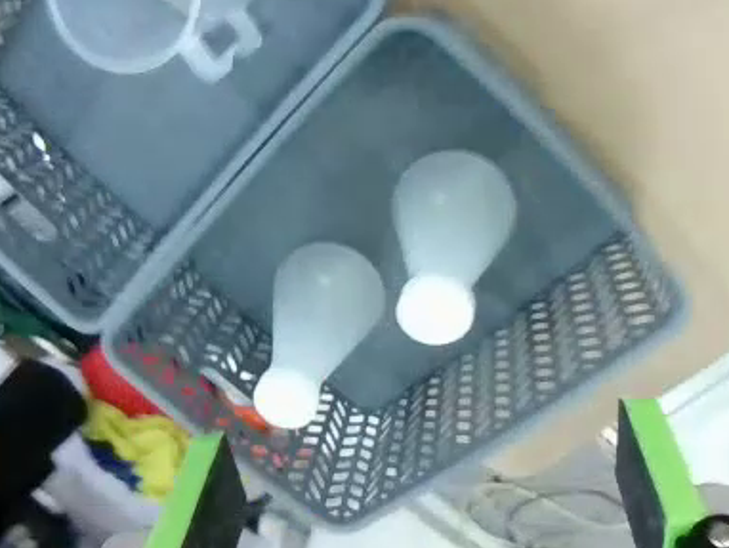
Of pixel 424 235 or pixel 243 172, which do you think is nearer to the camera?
pixel 243 172

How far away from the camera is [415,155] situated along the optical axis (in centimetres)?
46.0

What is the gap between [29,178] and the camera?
46.8 centimetres

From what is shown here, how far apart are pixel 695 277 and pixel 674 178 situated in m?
0.081

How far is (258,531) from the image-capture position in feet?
6.740

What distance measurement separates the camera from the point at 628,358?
0.365 m

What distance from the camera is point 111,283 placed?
47.0cm

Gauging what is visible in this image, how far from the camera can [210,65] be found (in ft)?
1.174

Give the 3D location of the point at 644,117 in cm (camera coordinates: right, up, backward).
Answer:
(18.4, 10.1, -42.2)

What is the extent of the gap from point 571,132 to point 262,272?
0.823ft

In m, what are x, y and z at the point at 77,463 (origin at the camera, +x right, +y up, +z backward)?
(-0.980, -0.655, -2.182)

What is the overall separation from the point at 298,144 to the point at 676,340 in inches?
12.63

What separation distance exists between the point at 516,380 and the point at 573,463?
1408 millimetres

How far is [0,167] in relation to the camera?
17.75 inches

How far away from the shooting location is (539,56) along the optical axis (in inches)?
16.43

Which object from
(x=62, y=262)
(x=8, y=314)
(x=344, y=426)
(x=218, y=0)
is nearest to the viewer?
(x=218, y=0)

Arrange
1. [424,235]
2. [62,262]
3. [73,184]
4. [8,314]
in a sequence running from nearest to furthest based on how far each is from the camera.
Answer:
[424,235] < [62,262] < [73,184] < [8,314]

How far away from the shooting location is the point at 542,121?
12.67 inches

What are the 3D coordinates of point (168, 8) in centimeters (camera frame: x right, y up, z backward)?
(-13.1, 17.6, -42.7)

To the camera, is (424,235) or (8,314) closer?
(424,235)

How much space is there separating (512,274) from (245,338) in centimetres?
21.1

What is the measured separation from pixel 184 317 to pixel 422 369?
190mm

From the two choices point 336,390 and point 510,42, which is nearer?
point 510,42
